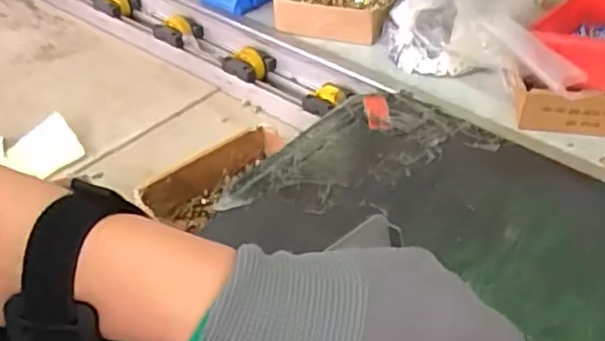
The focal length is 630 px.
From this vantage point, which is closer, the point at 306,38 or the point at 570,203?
the point at 570,203

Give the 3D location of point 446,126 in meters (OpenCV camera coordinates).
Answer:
(0.165, -0.049, 0.706)

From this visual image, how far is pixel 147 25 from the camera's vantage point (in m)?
1.006

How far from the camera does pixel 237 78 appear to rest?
0.888m

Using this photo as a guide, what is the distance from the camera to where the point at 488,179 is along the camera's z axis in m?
0.634

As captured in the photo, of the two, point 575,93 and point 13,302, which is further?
point 575,93

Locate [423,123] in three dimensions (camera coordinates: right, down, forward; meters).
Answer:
(0.140, -0.054, 0.713)

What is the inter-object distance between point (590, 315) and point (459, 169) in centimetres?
20.6

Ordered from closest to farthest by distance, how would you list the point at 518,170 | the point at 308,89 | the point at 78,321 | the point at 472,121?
the point at 78,321 < the point at 518,170 < the point at 472,121 < the point at 308,89

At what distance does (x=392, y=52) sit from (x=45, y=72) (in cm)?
52.5

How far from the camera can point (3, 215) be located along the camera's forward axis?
251 mm

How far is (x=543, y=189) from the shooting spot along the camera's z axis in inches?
24.20

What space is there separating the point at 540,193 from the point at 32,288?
0.496 meters

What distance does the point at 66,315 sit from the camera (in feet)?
0.796

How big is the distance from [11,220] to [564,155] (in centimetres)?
58.4

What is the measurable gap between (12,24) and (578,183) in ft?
3.005

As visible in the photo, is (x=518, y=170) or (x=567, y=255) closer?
(x=567, y=255)

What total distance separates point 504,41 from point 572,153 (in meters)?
0.145

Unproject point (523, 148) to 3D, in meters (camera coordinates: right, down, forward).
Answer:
(0.241, -0.023, 0.669)

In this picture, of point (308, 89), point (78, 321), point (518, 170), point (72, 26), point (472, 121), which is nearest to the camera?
point (78, 321)

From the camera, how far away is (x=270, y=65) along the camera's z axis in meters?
0.900

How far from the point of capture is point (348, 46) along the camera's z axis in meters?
0.870

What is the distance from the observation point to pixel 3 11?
113.4 centimetres
